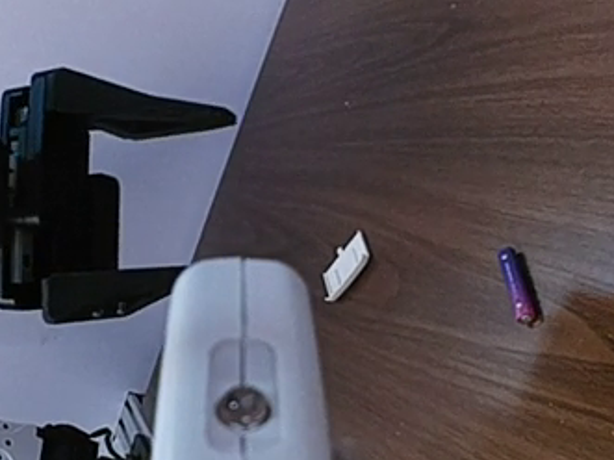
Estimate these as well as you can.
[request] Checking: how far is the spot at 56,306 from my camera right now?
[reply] Estimated at 9.5 in.
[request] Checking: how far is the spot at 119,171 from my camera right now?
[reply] Estimated at 31.1 in.
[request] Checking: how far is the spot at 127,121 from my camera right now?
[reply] Estimated at 10.5 in.
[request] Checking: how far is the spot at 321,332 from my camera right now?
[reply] Estimated at 18.8 in.
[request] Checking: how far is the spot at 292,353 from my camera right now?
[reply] Estimated at 2.9 in.
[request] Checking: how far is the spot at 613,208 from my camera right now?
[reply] Estimated at 11.2 in.
